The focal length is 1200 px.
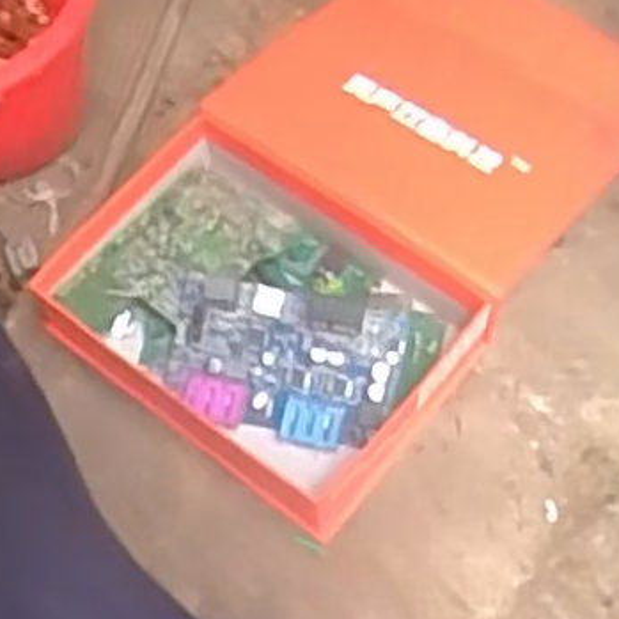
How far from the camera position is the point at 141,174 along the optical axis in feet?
2.322

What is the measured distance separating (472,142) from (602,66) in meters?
0.085

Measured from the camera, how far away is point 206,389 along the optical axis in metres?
0.649

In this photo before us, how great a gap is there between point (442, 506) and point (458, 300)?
0.359ft

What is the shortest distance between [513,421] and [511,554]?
7.5cm

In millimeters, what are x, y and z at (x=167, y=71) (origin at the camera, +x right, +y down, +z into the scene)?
(-93, -155, 779)

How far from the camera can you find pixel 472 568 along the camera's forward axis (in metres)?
0.618

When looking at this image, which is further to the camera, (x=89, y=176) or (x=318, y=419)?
(x=89, y=176)

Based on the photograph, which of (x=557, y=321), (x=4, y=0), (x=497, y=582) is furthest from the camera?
(x=4, y=0)

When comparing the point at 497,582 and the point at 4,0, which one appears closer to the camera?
the point at 497,582

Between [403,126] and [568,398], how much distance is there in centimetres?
18.3

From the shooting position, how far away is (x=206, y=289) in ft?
2.143

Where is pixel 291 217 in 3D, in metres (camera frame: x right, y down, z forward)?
(-0.010, -0.053, 0.689)

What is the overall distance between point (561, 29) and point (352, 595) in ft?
1.141

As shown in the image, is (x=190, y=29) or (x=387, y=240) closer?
(x=387, y=240)

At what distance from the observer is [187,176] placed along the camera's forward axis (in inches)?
27.47

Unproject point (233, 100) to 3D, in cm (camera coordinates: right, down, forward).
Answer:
(-4.6, -12.6, 72.0)

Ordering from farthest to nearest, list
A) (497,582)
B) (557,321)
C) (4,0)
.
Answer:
1. (4,0)
2. (557,321)
3. (497,582)

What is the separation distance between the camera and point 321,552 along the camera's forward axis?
623mm

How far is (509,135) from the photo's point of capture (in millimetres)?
688

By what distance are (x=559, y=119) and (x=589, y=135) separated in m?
0.020

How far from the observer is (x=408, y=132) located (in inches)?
27.74

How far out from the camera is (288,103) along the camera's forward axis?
28.39 inches
